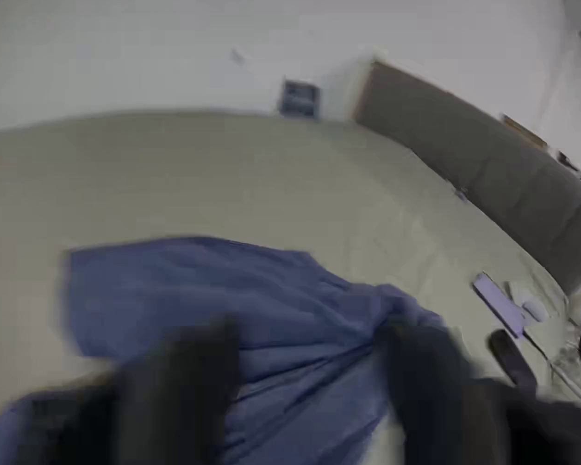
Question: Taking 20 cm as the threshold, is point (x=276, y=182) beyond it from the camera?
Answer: Yes.

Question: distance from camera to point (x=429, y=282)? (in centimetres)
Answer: 45.0

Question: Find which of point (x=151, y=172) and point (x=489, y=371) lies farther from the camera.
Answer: point (x=151, y=172)

